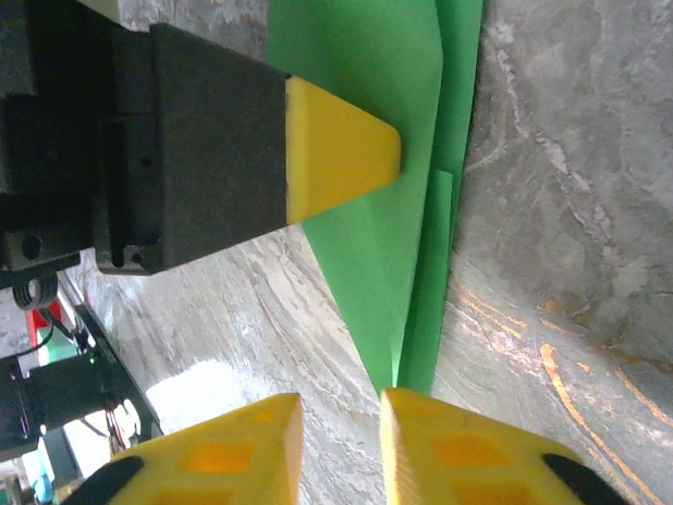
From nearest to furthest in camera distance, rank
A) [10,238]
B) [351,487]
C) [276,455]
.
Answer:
[276,455] < [10,238] < [351,487]

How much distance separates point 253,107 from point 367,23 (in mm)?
55

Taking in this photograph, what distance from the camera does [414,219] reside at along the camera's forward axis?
0.13 meters

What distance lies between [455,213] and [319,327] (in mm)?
81

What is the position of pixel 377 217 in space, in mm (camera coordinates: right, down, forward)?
(13, -12, 140)

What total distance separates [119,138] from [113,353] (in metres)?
0.38

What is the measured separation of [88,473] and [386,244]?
69.9 cm

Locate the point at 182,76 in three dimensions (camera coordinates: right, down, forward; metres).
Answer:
(-0.036, -0.041, 0.097)

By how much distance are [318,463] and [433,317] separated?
10.7cm

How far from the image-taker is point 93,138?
10.7cm

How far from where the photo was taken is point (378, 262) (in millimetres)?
143

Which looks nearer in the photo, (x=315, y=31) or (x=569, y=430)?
(x=569, y=430)

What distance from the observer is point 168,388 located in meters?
0.33

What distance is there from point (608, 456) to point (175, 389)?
286 mm

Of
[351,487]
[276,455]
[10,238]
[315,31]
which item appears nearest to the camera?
[276,455]

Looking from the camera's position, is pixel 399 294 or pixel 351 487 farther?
pixel 351 487

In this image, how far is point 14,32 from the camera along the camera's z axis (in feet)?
0.28

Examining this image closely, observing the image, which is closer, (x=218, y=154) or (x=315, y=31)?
(x=218, y=154)

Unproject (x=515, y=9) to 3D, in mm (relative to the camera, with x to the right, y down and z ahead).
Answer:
(43, -59, 101)

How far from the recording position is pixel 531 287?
11.0 cm

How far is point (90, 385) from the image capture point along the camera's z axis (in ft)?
1.34

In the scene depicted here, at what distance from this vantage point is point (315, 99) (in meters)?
0.10

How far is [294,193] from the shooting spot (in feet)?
0.34
